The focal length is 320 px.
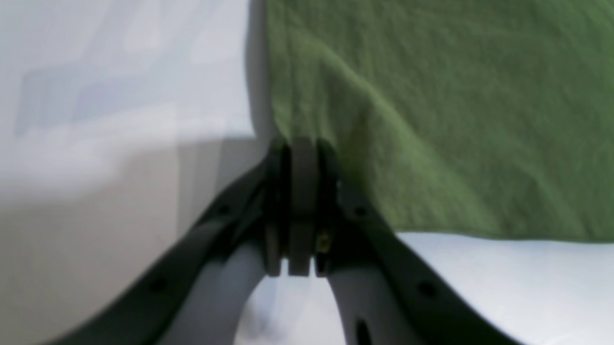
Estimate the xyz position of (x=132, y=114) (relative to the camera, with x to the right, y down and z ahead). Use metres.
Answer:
(-0.068, -0.022, 0.122)

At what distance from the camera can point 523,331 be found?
125mm

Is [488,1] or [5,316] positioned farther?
[488,1]

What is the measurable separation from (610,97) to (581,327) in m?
0.110

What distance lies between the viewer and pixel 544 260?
0.442 ft

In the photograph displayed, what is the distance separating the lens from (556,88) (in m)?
0.158

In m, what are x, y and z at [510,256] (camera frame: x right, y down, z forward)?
(0.083, 0.035, 0.133)

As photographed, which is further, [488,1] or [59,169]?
[488,1]

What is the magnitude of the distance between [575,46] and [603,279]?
0.367 feet

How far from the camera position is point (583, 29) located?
0.168 metres

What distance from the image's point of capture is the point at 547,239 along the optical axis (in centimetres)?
13.7

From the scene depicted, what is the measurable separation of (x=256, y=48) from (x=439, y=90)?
84 millimetres

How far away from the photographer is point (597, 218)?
0.142 m

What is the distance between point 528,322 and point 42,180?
0.192 meters

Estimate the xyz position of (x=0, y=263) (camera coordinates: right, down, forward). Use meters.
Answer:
(-0.104, 0.031, 0.102)

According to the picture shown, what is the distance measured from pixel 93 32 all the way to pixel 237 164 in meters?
0.081

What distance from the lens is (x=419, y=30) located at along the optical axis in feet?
0.508

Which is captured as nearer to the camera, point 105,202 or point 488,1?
point 105,202

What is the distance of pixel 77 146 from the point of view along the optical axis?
0.116 m

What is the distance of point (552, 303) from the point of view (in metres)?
0.130
